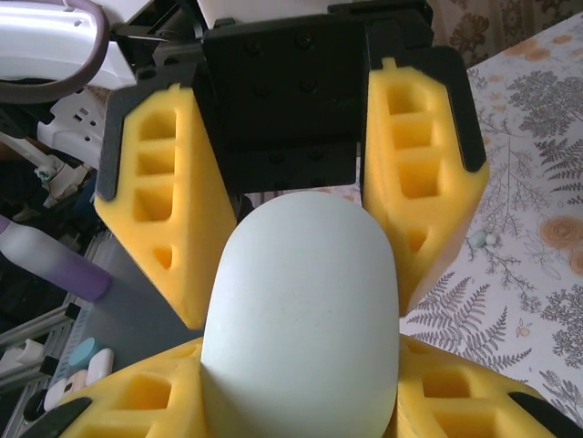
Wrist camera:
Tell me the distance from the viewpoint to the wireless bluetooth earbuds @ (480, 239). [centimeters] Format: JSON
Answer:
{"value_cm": 40}
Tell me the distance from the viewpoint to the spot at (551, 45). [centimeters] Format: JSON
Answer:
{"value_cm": 54}
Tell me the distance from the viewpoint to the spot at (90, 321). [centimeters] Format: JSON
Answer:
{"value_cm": 70}
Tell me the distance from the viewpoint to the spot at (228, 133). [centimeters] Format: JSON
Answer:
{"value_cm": 14}
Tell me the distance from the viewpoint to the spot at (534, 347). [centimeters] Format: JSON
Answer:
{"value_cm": 32}
